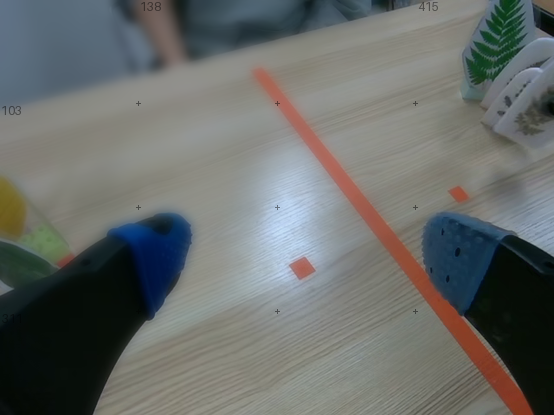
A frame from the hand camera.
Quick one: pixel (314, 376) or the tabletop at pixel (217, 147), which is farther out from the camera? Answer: It's the tabletop at pixel (217, 147).
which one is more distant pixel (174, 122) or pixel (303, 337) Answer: Pixel (174, 122) is further.
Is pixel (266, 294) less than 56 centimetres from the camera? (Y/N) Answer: Y
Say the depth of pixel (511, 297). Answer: Approximately 8.2 centimetres.
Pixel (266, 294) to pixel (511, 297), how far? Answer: 26.6 centimetres
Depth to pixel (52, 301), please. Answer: Maybe 6.7 centimetres.
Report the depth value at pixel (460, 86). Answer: That's 50.6 centimetres.
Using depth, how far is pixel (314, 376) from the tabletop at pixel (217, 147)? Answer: They're about 28.9 centimetres apart.
